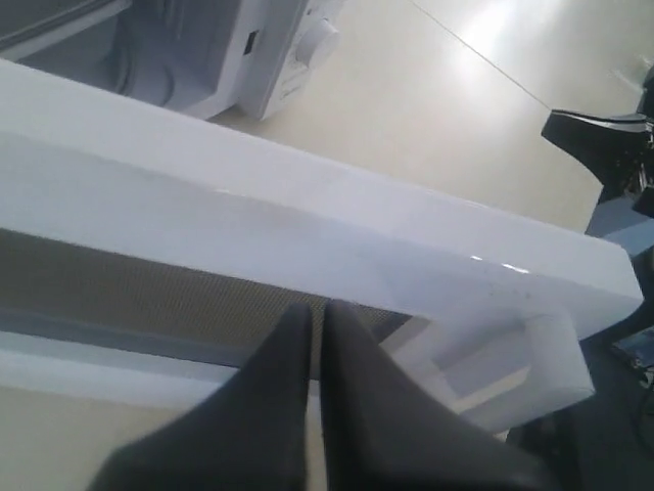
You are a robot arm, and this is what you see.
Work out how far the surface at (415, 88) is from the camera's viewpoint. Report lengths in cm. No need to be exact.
72 cm
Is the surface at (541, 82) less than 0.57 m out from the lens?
no
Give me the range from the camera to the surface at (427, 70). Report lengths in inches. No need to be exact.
30 in
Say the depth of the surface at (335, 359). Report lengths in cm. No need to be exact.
9 cm
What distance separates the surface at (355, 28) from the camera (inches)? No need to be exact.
30 in
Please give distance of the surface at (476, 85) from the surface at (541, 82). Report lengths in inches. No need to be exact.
6 in
